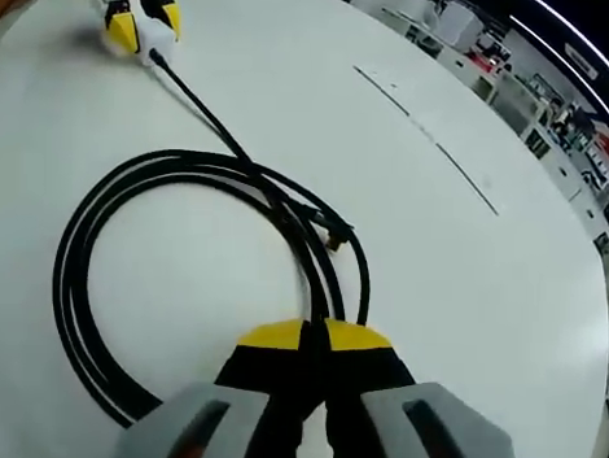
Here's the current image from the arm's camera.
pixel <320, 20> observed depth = 51 centimetres.
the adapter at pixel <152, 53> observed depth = 18 centimetres.
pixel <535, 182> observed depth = 47 centimetres.
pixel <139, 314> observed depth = 11 centimetres.
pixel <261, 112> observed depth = 22 centimetres.
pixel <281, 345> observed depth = 9 centimetres.
